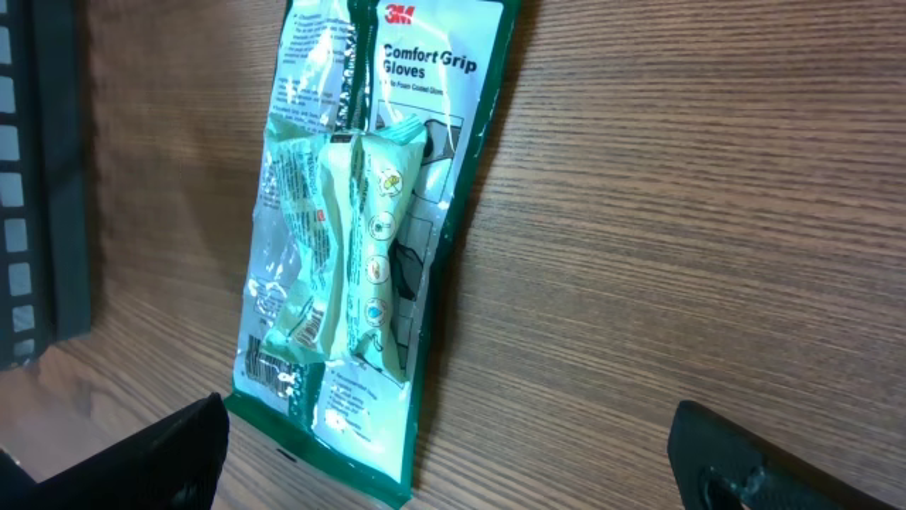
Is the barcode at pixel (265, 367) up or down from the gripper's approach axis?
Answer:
down
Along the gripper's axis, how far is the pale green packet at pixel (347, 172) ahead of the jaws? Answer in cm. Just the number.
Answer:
13.0
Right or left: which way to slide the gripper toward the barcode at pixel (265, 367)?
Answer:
left
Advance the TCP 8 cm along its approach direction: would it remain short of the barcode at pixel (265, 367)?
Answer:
Yep
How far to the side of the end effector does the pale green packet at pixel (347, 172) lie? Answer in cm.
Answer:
4.6 to the left
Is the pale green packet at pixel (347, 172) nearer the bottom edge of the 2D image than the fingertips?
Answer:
Nope
